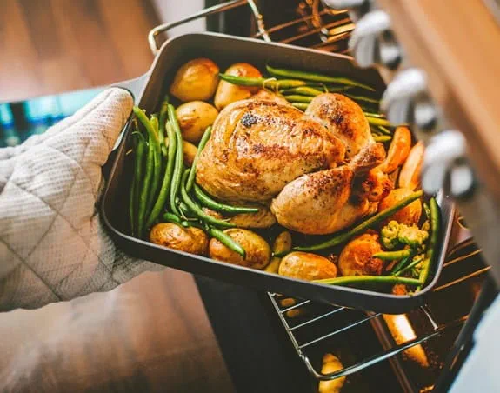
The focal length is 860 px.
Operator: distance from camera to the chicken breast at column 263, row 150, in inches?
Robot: 31.8 inches.
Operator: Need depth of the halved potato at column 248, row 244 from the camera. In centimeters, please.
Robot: 81.8 centimeters.
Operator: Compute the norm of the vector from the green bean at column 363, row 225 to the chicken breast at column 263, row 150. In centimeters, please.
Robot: 12.1 centimeters.
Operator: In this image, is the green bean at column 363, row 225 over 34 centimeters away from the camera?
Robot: Yes.
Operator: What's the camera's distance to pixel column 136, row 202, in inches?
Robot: 33.5 inches.
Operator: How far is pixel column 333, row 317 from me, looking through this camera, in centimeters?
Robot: 89.4 centimeters.
